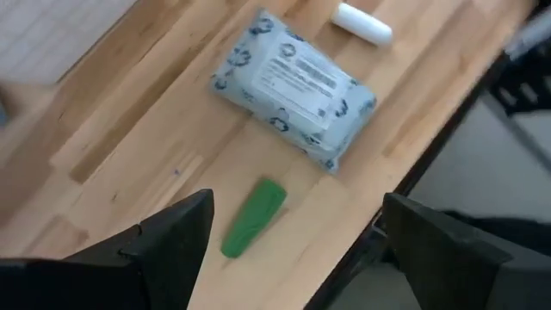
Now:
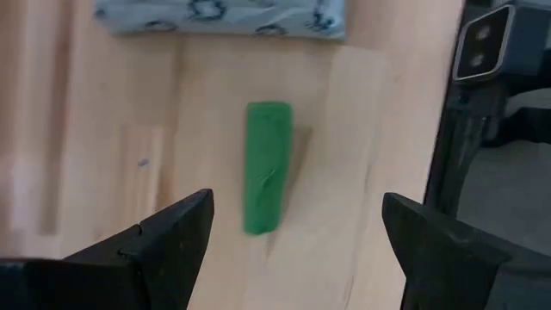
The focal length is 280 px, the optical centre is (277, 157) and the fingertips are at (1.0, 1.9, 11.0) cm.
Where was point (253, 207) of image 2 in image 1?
[234, 239]
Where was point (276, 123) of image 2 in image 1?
[272, 195]
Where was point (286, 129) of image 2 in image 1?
[276, 203]
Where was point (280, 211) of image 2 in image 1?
[244, 249]
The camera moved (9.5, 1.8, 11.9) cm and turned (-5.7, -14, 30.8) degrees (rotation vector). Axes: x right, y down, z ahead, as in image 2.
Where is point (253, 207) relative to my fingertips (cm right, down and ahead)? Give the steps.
Same point in image 1: (234, 239)
Lens distortion: small
With the camera's turn undone = (234, 239) rotated by (5.7, 14, -30.8) degrees = (340, 204)
Shift in x = 340 - 253 = 87 px
Pixels from centre = 340 - 277 = 63 px
Depth = (focal length * move right - pixels from centre * move ahead) / shift = (280 * 9.5 - 63 * 11.9) / 87 = (2660 - 749.7) / 87 = 1910.3 / 87 = 22.0 cm
Right of the camera = (x - centre x) * depth / focal length = (253 - 277) * 22.0 / 280 = -1.9 cm
Down from the camera = (y - centre y) * depth / focal length = (207 - 157) * 22.0 / 280 = 3.9 cm
From the fingertips = (right, down, depth) - fingertips = (-1.9, 3.9, 22.0) - (1.0, 1.9, 11.0) = (-2.9, 2.0, 11.0) cm
Between the fingers? no
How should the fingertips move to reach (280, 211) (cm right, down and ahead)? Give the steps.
Same point in image 1: (244, 249)
Lens distortion: small
With the camera's turn undone = (244, 249) rotated by (5.7, 14, -30.8) degrees = (354, 208)
Shift in x = 354 - 280 = 74 px
Pixels from centre = 354 - 277 = 77 px
Depth = (focal length * move right - pixels from centre * move ahead) / shift = (280 * 9.5 - 77 * 11.9) / 74 = (2660 - 916.3) / 74 = 1743.7 / 74 = 23.6 cm
Right of the camera = (x - centre x) * depth / focal length = (280 - 277) * 23.6 / 280 = 0.3 cm
Down from the camera = (y - centre y) * depth / focal length = (211 - 157) * 23.6 / 280 = 4.6 cm
From the fingertips = (right, down, depth) - fingertips = (0.3, 4.6, 23.6) - (1.0, 1.9, 11.0) = (-0.7, 2.7, 12.6) cm
Between the fingers? no
